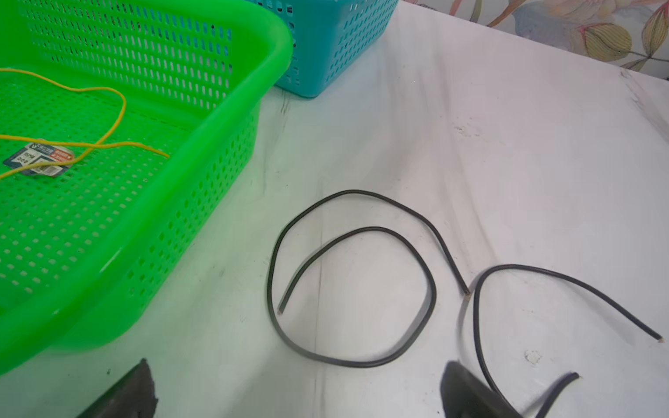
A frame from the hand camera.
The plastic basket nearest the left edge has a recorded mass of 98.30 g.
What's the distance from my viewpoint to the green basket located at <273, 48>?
18.5 cm
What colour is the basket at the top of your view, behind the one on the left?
Teal blue
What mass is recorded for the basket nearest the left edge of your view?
The recorded mass of that basket is 98.30 g.
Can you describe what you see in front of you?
I see a pale tabletop with dark cables lying in loose curves, and two perforated plastic baskets toward the left and top. The basket on the left holds thin cable and a small dark card-like item. A floral pattern shows at the top right, and dark gripper tips are at the bottom edge.
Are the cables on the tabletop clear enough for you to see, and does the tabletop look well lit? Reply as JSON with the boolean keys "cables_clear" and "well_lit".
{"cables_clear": true, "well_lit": true}
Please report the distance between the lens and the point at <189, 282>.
18.3 cm
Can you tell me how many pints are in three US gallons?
There are 24 US pints in three US gallons.
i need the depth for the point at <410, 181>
26.7 cm
